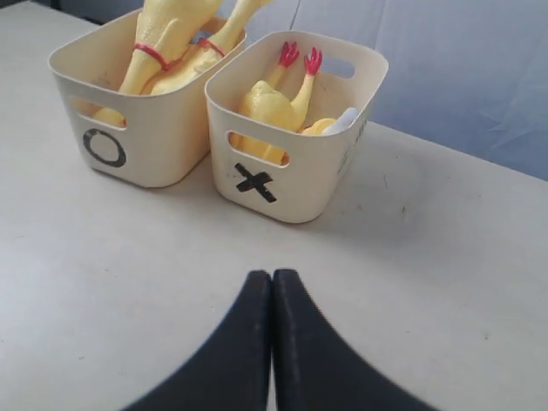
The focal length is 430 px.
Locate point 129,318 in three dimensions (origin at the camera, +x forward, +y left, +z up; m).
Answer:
(0.434, 0.144, -0.112)

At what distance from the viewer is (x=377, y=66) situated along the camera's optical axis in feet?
1.904

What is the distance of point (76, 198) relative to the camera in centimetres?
54.7

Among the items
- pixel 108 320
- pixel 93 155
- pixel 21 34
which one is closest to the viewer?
pixel 108 320

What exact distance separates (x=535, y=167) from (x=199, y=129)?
1.963 feet

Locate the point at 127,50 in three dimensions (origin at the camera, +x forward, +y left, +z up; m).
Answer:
(0.606, 0.209, 0.221)

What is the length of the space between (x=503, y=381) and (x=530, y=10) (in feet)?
1.717

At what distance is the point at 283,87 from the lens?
0.660 m

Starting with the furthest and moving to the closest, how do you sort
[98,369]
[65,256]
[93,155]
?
[93,155] → [65,256] → [98,369]

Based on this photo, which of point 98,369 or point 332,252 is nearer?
point 98,369

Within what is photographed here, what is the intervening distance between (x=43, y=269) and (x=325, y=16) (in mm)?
646

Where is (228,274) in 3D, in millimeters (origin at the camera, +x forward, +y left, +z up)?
(480, 50, -77)

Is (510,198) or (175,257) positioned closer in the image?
(175,257)

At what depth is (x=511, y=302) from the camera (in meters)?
0.485

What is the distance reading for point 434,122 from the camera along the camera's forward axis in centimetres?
81.7

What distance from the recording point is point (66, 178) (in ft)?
1.870

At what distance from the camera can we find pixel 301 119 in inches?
22.83

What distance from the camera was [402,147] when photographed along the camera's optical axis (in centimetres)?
68.4

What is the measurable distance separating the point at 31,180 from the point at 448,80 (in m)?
0.680

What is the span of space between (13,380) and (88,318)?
0.077 m

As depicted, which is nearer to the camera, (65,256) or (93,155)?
(65,256)

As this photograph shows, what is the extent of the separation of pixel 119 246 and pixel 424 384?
1.145 feet

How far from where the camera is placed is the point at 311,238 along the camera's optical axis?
1.735 feet
